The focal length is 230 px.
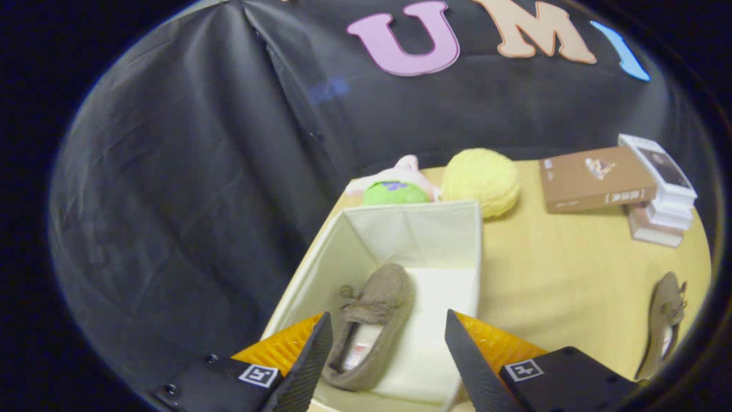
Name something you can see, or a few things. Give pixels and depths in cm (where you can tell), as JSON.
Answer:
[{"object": "brown book", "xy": [595, 177]}, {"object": "wooden table", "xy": [568, 277], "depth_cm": 24.4}, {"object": "storage box", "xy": [459, 231], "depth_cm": 27.1}]

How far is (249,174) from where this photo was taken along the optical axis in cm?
67.0

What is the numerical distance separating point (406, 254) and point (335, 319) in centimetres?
15.8

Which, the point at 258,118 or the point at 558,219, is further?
the point at 258,118

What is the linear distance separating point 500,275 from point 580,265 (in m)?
0.153

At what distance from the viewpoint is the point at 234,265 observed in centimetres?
64.4

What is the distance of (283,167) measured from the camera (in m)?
0.751

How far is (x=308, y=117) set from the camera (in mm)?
742

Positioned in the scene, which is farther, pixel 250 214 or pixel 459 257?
pixel 250 214

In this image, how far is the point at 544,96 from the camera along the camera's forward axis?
0.439m

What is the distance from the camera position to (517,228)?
364 millimetres

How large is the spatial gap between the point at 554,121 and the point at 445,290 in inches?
25.88

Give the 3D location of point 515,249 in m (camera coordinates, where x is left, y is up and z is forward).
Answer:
(-0.261, -0.082, 0.335)

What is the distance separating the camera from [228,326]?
58.2 centimetres

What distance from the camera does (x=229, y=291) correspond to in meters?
0.624

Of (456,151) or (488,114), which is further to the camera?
(456,151)

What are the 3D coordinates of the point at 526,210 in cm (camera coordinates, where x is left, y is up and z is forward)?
(-32.2, -0.1, 38.3)

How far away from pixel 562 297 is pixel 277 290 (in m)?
0.869
